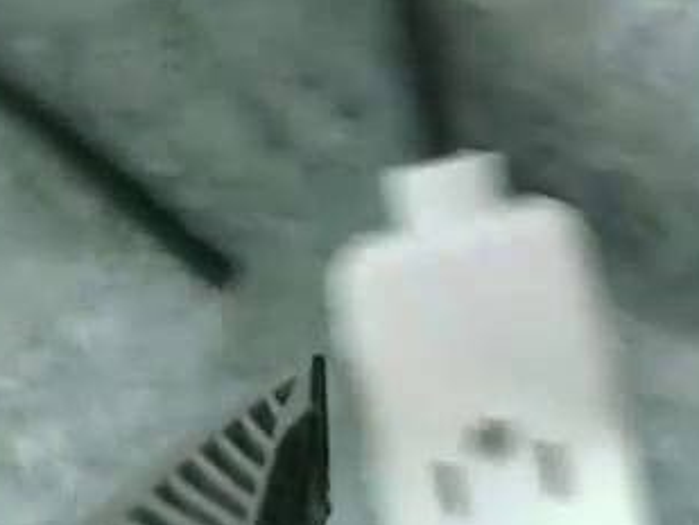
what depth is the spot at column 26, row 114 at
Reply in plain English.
The depth is 0.138 m.
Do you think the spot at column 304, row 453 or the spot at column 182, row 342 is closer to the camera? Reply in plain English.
The spot at column 304, row 453 is closer.
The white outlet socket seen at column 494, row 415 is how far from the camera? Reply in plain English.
I'd estimate 0.119 m.
